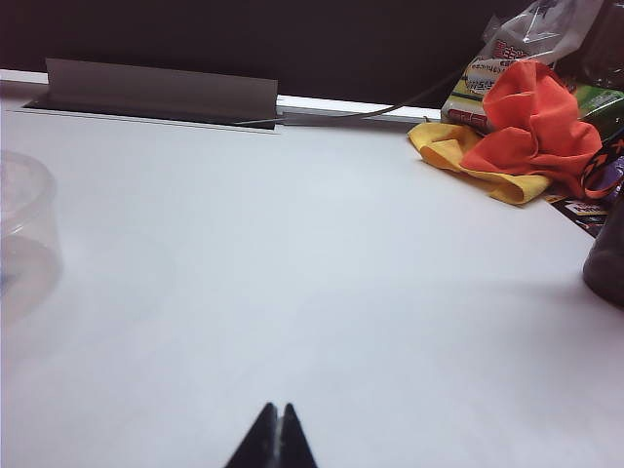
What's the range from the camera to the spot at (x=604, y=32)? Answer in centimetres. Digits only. 64.5
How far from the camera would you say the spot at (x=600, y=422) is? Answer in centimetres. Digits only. 27.6
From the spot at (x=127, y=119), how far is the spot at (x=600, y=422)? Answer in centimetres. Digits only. 66.3
